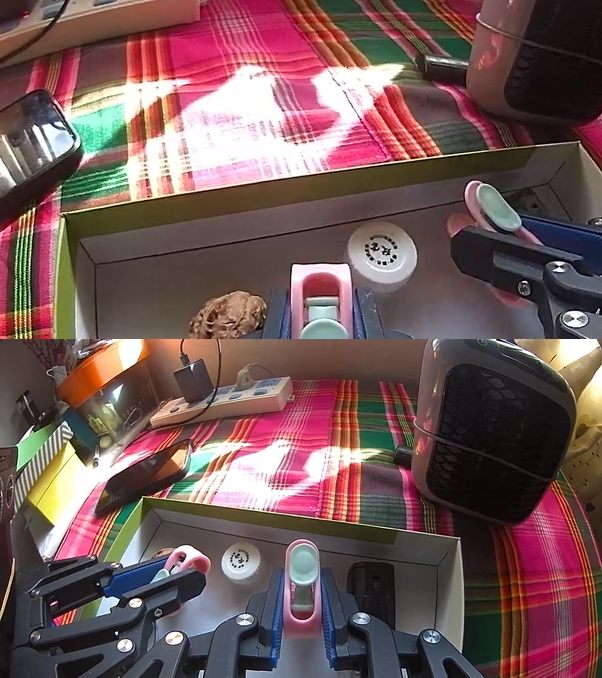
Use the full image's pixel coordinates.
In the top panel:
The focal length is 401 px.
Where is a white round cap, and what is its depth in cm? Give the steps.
Location: (382, 255)
Edges: (369, 222), (396, 289)
Span in pixels = √((396 - 369)² + (289 - 222)²) = 72 px
Physical span ≈ 2.7 cm
Distance from the camera = focal length × physical span / span in pixels = 401 × 2.7 / 72 = 15.0 cm
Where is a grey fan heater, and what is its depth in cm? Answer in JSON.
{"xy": [560, 17], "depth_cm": 17.4}
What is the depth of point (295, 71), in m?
0.241
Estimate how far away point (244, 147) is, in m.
0.193
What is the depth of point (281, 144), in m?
0.197
